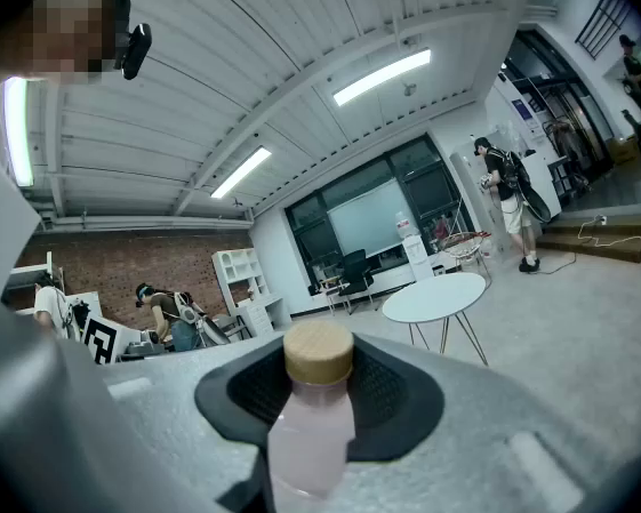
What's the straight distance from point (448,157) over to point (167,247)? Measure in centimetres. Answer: approximately 506.6 centimetres
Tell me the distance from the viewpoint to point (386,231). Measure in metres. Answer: approximately 3.225 metres
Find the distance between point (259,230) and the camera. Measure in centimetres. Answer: approximately 411.9 centimetres
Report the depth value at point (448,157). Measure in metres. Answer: approximately 2.246 metres
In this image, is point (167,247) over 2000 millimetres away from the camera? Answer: yes
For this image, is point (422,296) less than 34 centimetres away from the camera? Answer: no
